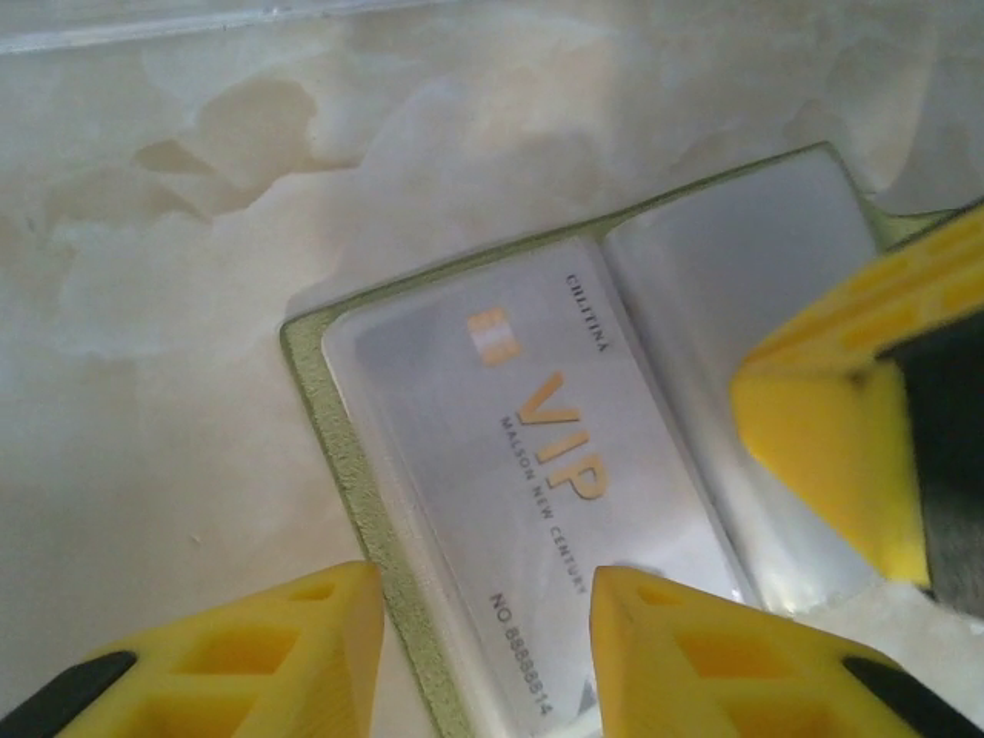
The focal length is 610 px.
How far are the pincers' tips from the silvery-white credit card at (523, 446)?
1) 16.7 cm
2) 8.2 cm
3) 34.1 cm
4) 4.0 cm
4
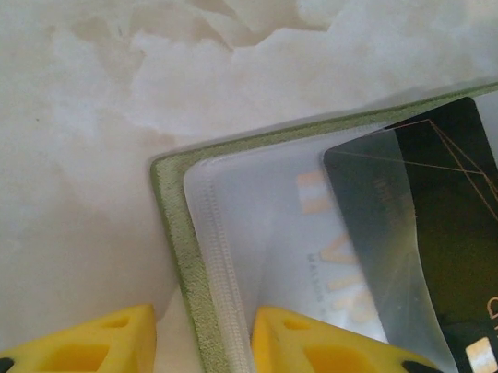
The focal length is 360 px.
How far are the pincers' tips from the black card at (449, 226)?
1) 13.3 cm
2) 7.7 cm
2
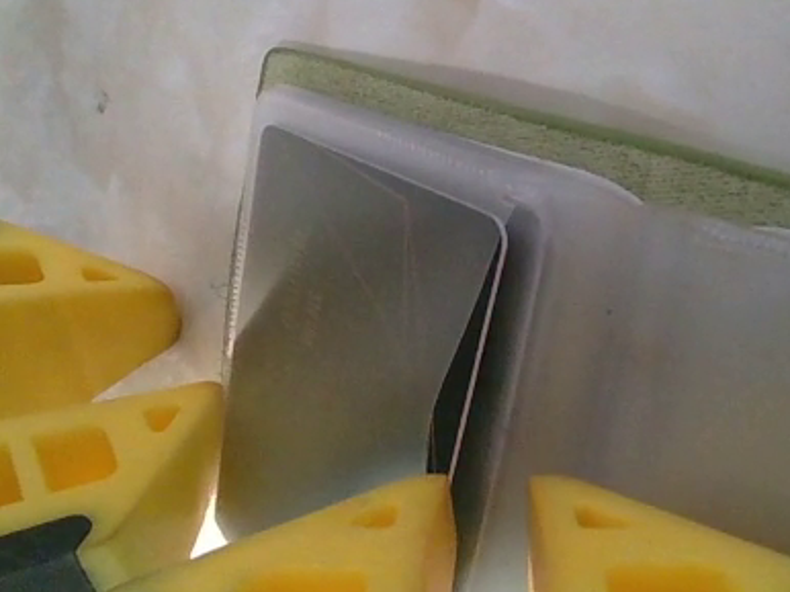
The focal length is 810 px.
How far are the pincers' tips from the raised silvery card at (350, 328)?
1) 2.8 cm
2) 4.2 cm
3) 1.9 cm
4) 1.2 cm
2
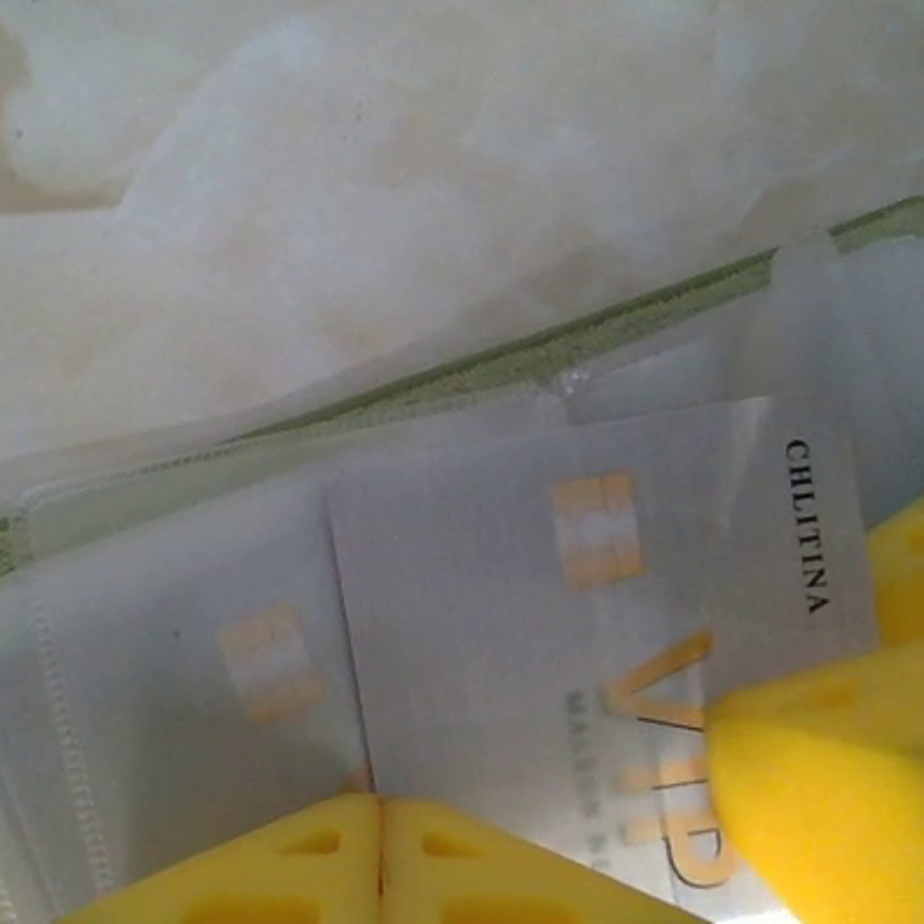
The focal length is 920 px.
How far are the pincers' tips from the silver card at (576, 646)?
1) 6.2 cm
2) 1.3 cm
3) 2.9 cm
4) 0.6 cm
3
